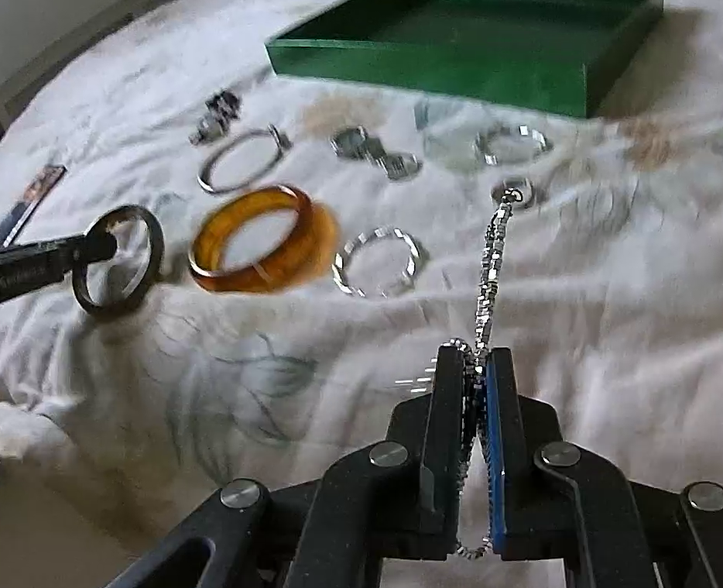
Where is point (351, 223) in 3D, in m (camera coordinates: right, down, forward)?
(-0.005, -0.034, 0.235)

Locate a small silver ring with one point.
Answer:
(514, 194)

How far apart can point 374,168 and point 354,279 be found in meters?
0.081

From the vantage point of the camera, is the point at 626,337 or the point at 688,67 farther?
the point at 688,67

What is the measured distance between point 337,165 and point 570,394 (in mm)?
187

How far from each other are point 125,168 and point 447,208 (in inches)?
12.33

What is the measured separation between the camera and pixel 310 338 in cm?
19.1

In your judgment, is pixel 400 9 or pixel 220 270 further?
pixel 400 9

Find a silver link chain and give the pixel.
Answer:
(493, 249)

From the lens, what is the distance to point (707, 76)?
22.3cm

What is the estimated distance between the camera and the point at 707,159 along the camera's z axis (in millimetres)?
179

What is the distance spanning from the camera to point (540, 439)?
0.275ft

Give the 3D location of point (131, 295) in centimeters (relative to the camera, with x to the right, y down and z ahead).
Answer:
(-13.2, 0.4, 25.1)

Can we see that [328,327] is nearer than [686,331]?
No

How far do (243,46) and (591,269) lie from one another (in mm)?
514

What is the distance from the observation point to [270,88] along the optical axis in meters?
0.391

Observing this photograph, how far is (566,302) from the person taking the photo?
165 millimetres

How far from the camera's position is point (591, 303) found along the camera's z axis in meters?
0.161

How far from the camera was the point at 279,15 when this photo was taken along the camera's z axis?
0.586 metres
